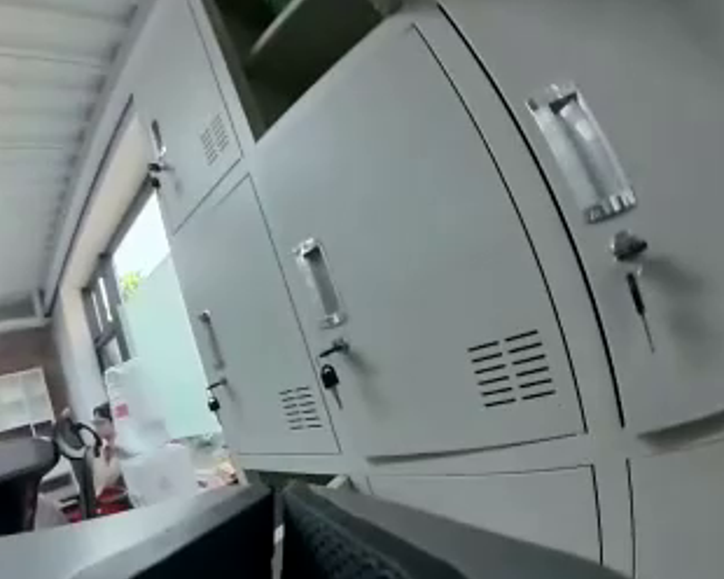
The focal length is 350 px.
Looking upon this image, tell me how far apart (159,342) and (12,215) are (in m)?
1.701

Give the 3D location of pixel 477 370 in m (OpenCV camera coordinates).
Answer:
(0.113, 0.076, 0.339)

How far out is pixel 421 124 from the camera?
0.342 metres

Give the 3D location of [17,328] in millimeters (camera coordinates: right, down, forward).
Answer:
(-4132, 422, 2987)

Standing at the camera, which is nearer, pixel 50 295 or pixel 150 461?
pixel 150 461

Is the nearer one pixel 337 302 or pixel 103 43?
pixel 337 302

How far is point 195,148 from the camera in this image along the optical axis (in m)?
0.555

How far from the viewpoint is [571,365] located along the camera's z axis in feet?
0.966

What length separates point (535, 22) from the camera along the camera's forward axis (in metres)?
0.263

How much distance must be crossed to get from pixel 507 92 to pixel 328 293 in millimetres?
282

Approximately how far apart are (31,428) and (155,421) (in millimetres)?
3377

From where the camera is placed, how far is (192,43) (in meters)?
0.530

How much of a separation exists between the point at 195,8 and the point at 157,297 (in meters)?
2.222

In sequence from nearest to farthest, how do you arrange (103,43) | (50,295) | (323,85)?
(323,85), (103,43), (50,295)

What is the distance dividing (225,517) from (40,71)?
2317 millimetres

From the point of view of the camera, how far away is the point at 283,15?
0.480 meters

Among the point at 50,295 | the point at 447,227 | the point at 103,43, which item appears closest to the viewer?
the point at 447,227

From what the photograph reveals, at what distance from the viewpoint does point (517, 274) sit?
313 mm

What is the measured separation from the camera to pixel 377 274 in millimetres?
389

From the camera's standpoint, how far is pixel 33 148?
1599mm

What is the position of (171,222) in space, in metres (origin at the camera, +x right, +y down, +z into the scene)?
(-0.369, -0.138, 0.623)

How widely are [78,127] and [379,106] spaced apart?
2.405 metres

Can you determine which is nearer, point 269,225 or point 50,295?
point 269,225
